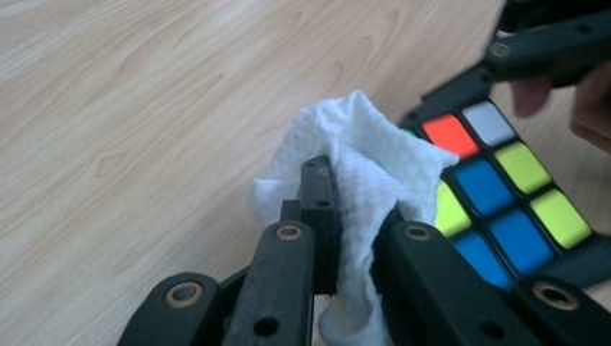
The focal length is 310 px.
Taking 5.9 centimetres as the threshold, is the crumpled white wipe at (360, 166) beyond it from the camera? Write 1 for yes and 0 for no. 1
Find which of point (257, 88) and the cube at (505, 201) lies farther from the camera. point (257, 88)
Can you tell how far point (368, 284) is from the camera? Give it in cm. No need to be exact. 7 centimetres
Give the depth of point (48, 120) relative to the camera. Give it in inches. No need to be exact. 8 inches
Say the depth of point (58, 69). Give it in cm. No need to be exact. 23 centimetres
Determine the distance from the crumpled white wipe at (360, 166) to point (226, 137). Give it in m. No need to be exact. 0.15 metres
